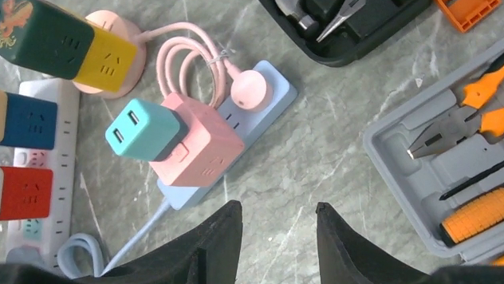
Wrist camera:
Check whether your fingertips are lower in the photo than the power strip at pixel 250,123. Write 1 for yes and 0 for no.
1
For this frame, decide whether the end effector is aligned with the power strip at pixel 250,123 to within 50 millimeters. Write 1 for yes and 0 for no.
0
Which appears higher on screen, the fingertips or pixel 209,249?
the fingertips
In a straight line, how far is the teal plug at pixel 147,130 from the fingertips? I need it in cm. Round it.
14
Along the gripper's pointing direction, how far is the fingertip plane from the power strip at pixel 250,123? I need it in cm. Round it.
16
